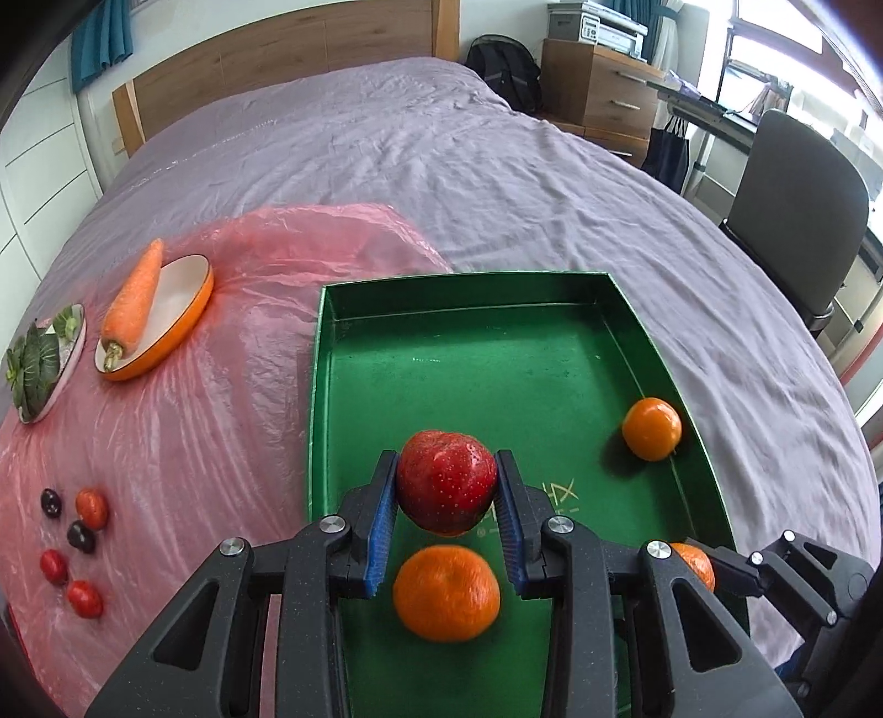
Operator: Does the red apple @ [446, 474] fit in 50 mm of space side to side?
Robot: yep
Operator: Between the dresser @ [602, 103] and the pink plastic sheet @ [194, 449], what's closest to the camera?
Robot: the pink plastic sheet
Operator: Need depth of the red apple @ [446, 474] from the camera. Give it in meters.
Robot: 0.095 m
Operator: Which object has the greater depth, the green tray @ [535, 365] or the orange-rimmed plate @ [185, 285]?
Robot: the orange-rimmed plate
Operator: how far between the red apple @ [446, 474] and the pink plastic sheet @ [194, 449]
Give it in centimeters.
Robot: 18.0 cm
